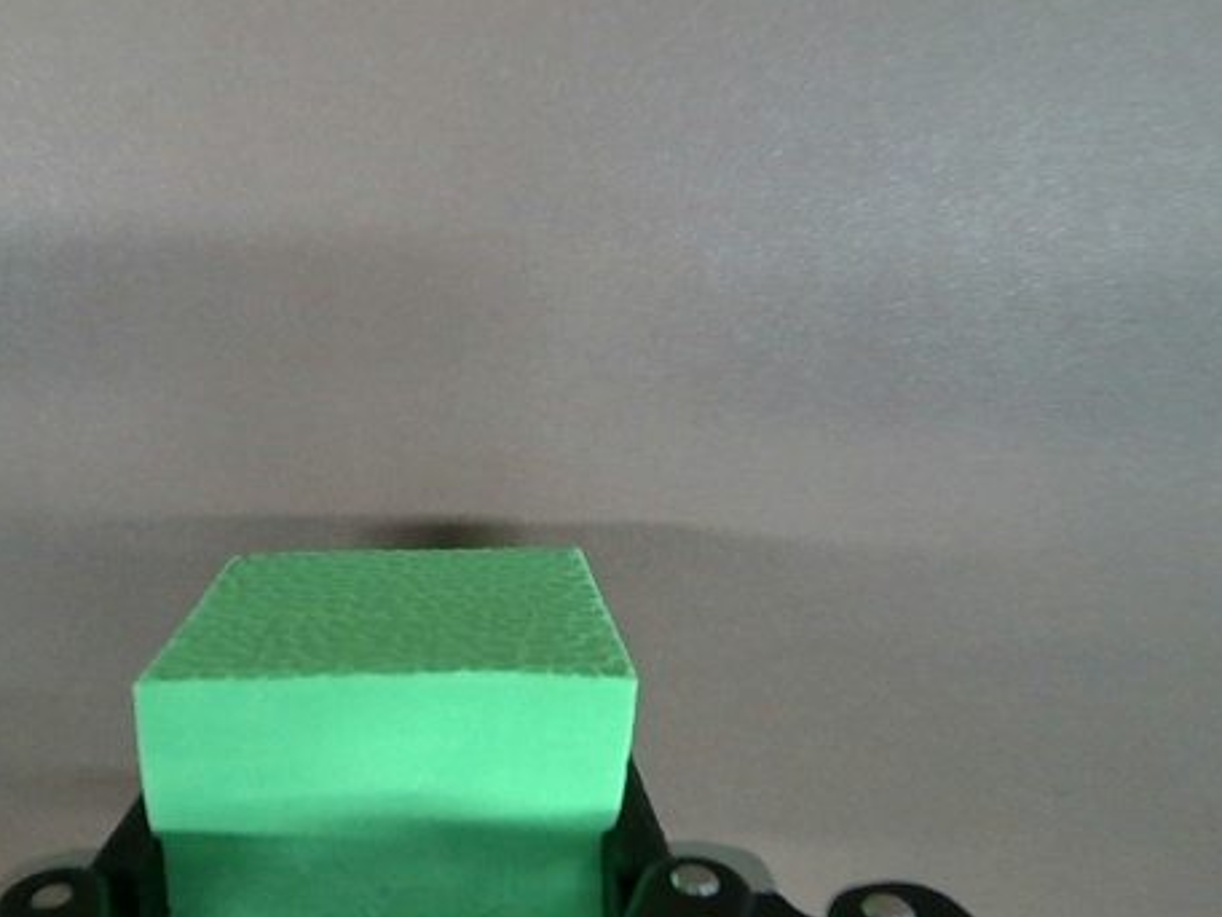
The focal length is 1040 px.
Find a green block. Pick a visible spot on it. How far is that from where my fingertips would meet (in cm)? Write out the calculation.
Where the fingertips would meet: pixel (398, 783), depth: about 16.4 cm
Green block: pixel (387, 736), depth: about 12.3 cm
Forward = object depth - fingertip depth = 12.3 - 16.4 = -4.1 cm
Right of the fingertips: about 0.1 cm
Down from the fingertips: about -2.1 cm
Straight-line distance = sqrt(forward^2 + right^2 + down^2) = sqrt((-4.1)^2 + 0.1^2 + (-2.1)^2) = 4.6 cm
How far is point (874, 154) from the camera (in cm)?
20.0
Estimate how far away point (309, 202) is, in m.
0.205
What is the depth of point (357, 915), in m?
0.126
